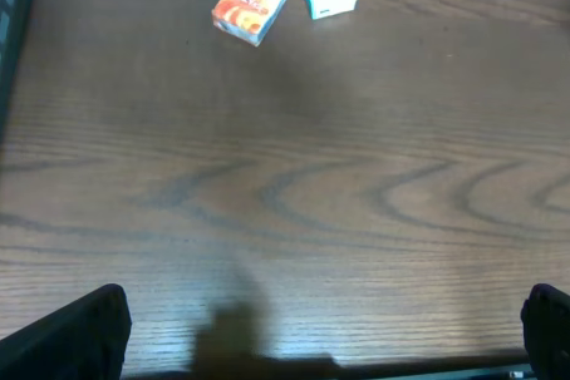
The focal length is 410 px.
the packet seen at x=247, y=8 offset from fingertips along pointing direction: 371 mm
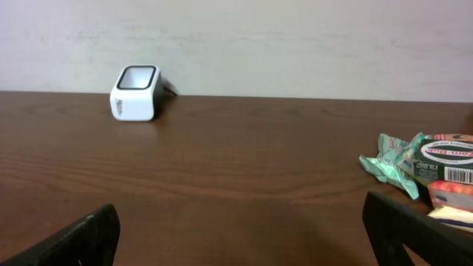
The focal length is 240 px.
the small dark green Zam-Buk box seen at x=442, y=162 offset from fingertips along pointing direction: 173 mm
